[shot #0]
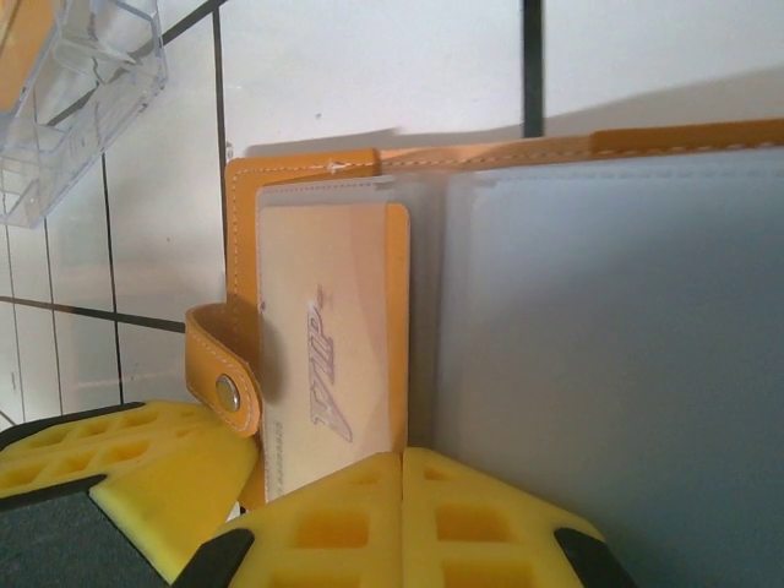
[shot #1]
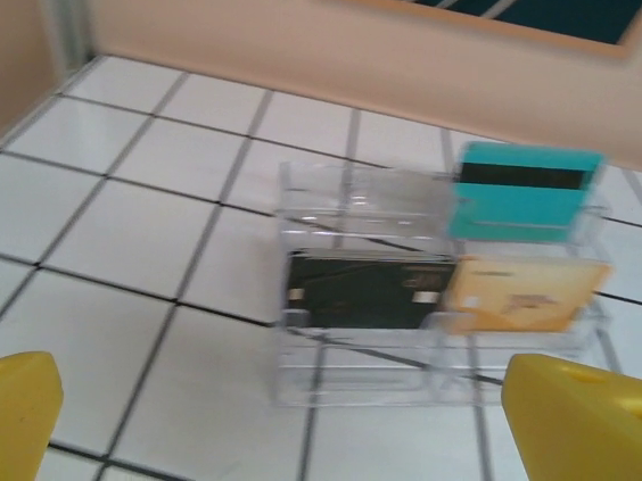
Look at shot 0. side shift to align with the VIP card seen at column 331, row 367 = Left 1.5 cm
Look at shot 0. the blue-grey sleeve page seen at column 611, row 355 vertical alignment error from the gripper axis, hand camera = Up 3.6 cm
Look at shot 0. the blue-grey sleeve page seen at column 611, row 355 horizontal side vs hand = Right
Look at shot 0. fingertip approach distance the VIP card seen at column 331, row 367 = 2.0 cm
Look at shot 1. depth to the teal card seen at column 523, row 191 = 26.5 cm
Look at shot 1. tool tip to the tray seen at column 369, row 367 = 20.2 cm
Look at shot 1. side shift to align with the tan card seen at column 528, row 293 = Right 14.1 cm
